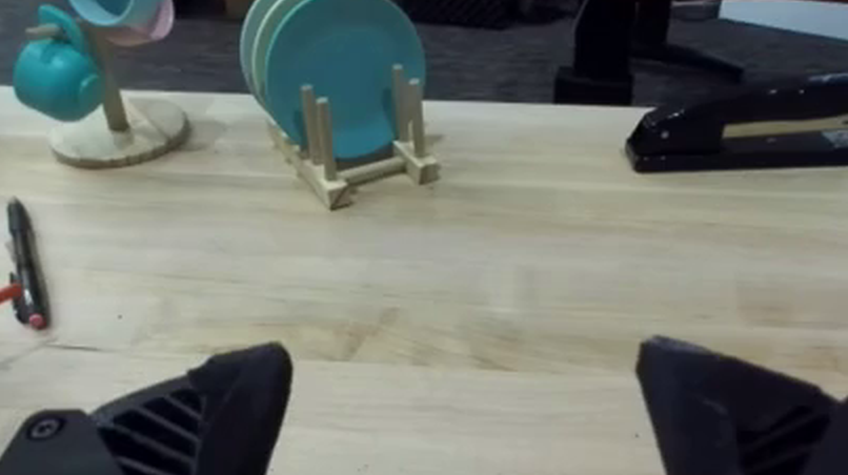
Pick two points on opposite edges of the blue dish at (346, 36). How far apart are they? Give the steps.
Physical span ≈ 9.2 cm
Edge pixels: (275, 33), (392, 99)
Span in pixels = √((392 − 275)² + (99 − 33)²) = 134 px
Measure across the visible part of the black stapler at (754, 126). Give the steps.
Physical span ≈ 5.6 cm
Edge pixels: (753, 88), (756, 167)
Span in pixels = √((756 − 753)² + (167 − 88)²) = 79 px
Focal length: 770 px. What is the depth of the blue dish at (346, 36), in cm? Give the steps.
Distance = focal length × physical span ÷ span in pixels = 770 × 9.2 ÷ 134 = 52.9 cm
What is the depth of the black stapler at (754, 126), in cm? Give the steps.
Distance = focal length × physical span ÷ span in pixels = 770 × 5.6 ÷ 79 = 54.6 cm
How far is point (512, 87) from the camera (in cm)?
266.1
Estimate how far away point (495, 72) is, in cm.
275.3
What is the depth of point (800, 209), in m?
0.515
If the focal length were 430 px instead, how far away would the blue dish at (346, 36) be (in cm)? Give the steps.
Distance = focal length × physical span ÷ span in pixels = 430 × 9.2 ÷ 134 = 29.5 cm
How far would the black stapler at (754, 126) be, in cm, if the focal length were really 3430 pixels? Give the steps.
Distance = focal length × physical span ÷ span in pixels = 3430 × 5.6 ÷ 79 = 243.1 cm
